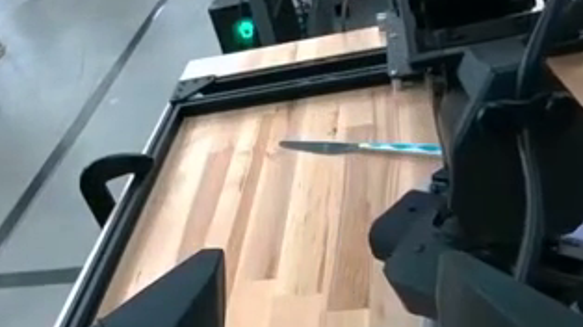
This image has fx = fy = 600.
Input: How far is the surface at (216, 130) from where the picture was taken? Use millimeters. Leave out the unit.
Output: 826
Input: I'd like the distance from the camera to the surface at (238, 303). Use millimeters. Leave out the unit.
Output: 558
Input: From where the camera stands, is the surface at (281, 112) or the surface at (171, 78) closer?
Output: surface at (281, 112)
